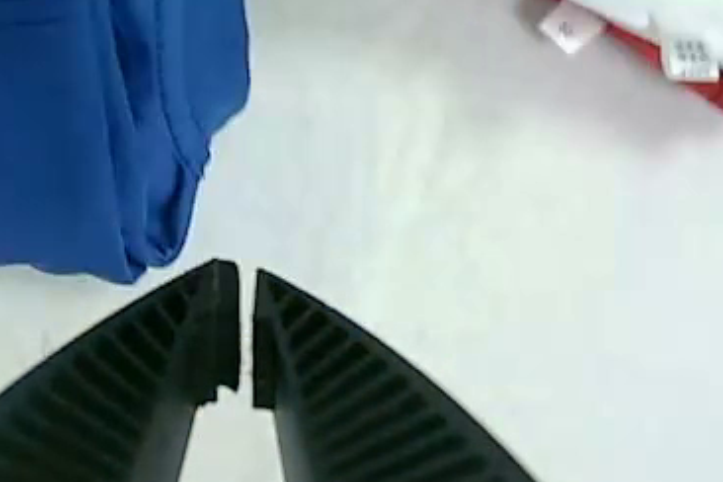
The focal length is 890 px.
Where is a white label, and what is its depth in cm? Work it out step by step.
Pixel: (571, 26)
Edges: (555, 7), (590, 42)
Span in pixels = sqrt((590 - 555)**2 + (42 - 7)**2) = 49 px
Real span ~ 1.4 cm
Depth = focal length * real span / span in pixels = 890 * 1.4 / 49 = 25.4 cm
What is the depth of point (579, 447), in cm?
27.3
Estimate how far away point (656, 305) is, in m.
0.273
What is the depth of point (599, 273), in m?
0.270
